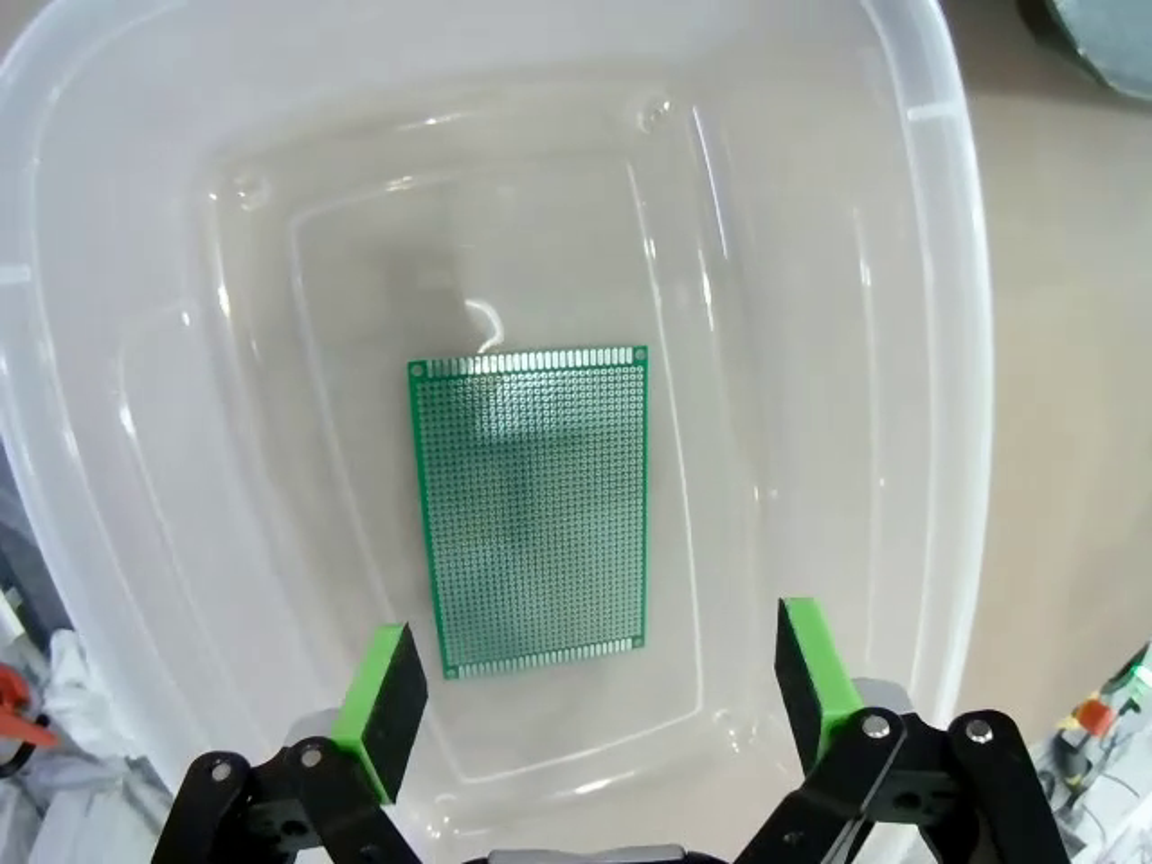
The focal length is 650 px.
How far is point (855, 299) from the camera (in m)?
0.180
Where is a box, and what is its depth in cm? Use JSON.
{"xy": [936, 362], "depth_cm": 15.3}
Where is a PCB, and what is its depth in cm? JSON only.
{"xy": [528, 508], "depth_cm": 23.0}
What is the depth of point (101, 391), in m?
0.181
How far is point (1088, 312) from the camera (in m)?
0.286
